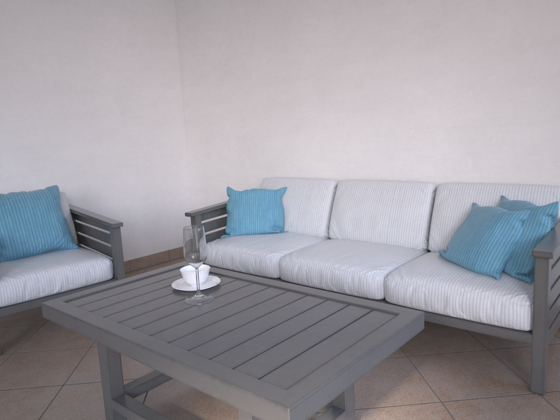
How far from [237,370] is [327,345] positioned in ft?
0.92

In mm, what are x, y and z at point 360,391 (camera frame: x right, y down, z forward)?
(338, 759, 2030)

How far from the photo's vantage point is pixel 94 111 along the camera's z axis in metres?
3.72

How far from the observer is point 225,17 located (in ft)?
12.6

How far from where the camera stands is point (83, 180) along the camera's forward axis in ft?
12.1

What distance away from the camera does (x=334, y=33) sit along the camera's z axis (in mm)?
3228

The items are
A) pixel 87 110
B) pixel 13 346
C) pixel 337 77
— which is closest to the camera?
pixel 13 346

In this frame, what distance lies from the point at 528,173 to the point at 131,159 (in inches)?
115

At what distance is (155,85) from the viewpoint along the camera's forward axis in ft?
13.5

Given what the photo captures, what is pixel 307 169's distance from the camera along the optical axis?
3.54m

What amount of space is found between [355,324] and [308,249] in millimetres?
1263

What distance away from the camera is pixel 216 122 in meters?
4.10

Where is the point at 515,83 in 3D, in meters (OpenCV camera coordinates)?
(1.24, -0.67, 2.56)

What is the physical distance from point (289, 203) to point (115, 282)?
59.1 inches

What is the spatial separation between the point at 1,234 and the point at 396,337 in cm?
243

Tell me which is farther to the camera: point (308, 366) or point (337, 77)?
point (337, 77)

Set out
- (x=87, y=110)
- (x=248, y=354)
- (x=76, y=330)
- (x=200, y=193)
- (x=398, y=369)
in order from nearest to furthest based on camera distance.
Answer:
(x=248, y=354), (x=76, y=330), (x=398, y=369), (x=87, y=110), (x=200, y=193)

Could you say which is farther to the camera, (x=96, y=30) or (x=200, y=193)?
(x=200, y=193)

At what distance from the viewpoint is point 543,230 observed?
208cm

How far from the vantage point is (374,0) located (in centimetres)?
301

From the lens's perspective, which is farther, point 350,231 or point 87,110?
point 87,110

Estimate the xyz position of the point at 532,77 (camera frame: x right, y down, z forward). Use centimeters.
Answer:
(130, -69, 251)

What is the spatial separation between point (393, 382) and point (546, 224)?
3.09ft
